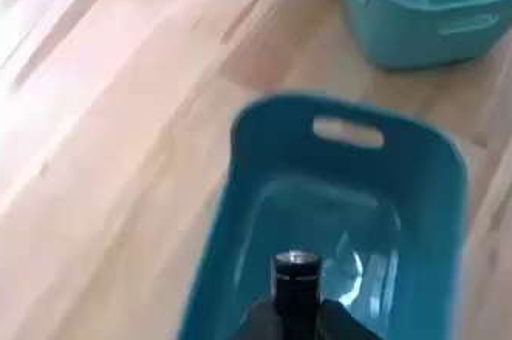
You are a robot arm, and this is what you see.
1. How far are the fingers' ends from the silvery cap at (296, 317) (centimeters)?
1.5
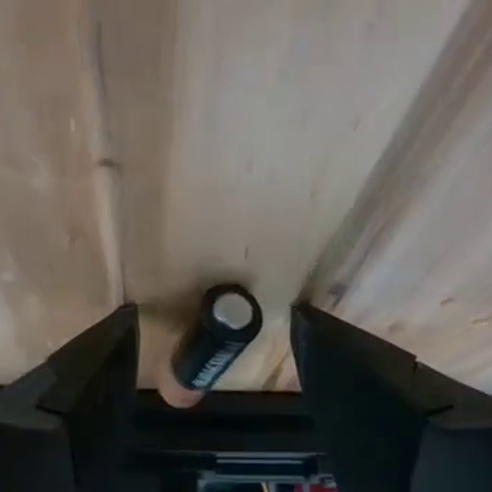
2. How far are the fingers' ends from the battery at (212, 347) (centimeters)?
0.8
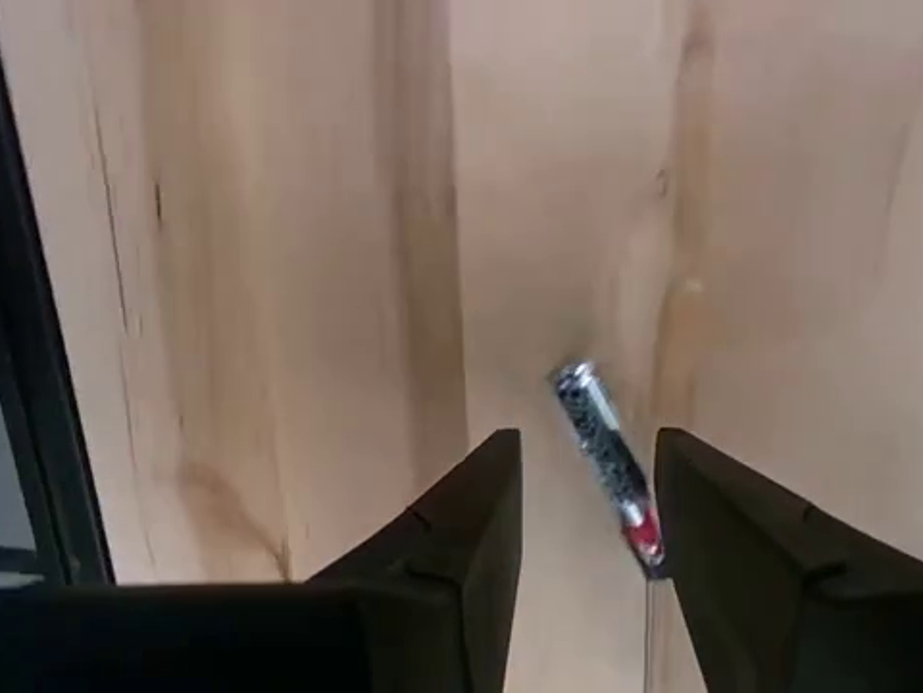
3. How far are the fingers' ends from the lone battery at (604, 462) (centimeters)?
0.8
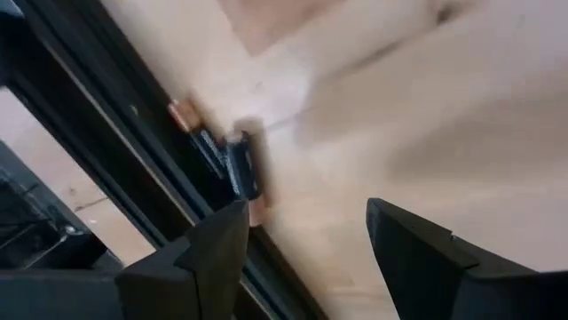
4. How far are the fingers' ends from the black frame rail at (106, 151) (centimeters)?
12.0
